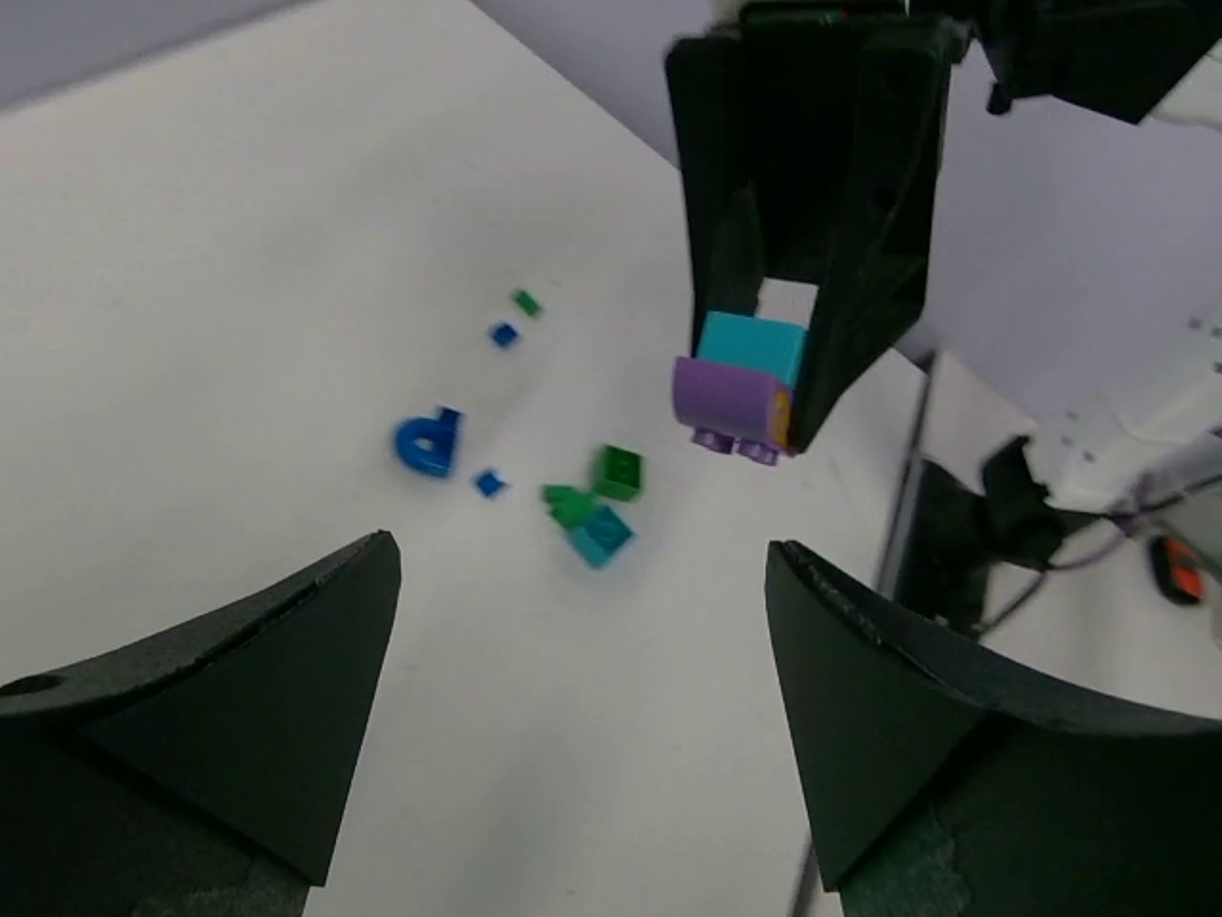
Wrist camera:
If the gripper fingers can only open to 0.02 m, is the green brick seen at [617, 467] narrow enough to fit between them? Return JSON.
=> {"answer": false}
Along the camera's axes, how far is it from the teal brick seen at [766, 344] to the green brick seen at [617, 467] in each of left/right, up/down and forward/back? Measure in m. Count right and up and forward as positive. Return JSON.
=> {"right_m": -0.043, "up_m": -0.040, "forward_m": 0.306}
